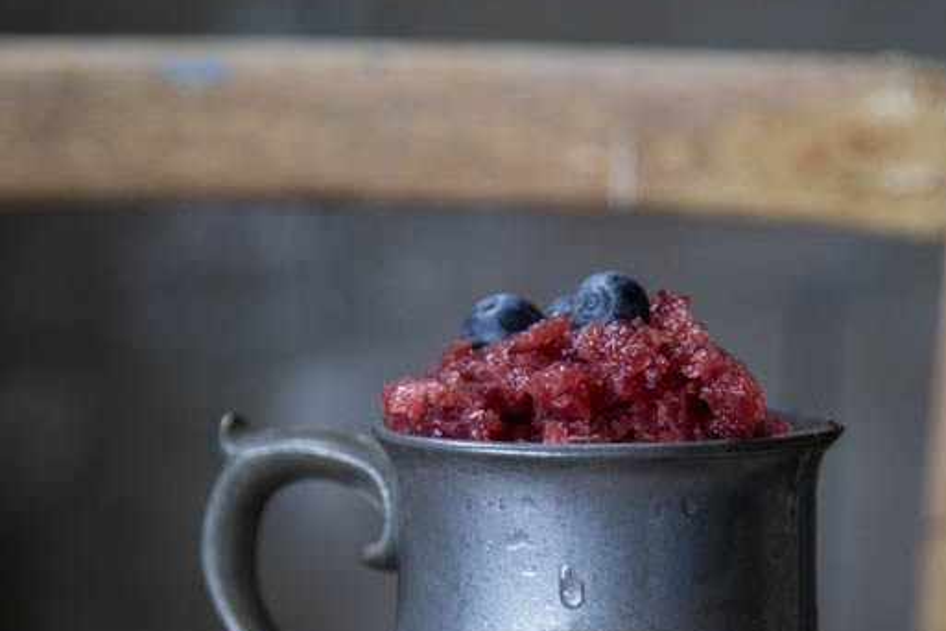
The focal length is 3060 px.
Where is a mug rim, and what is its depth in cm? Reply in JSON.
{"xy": [624, 452], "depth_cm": 52.3}
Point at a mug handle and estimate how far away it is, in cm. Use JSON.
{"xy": [242, 580], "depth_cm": 59.3}
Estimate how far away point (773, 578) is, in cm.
54.9
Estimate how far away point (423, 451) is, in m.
0.541
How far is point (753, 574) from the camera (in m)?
0.544
